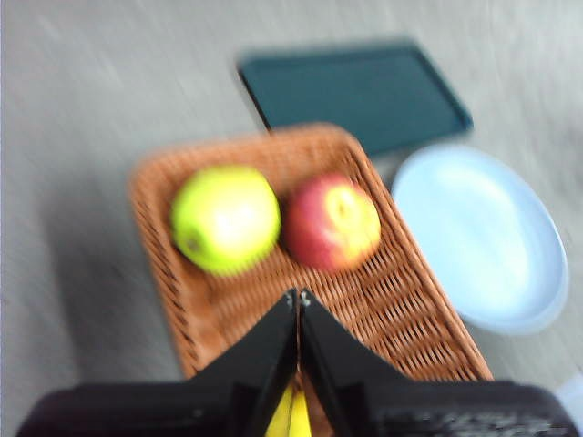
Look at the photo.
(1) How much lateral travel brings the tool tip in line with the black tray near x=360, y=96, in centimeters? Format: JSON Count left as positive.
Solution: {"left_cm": -7.1}
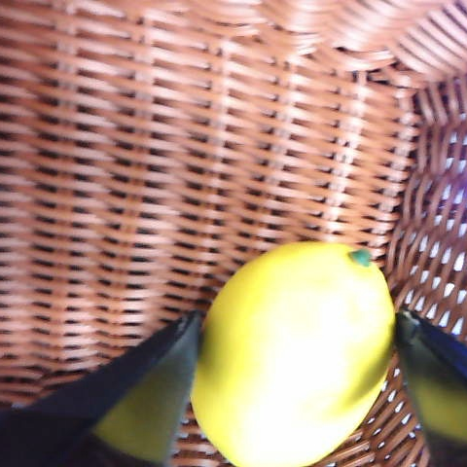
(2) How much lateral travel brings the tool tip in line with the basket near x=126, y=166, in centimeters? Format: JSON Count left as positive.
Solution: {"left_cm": 5.5}
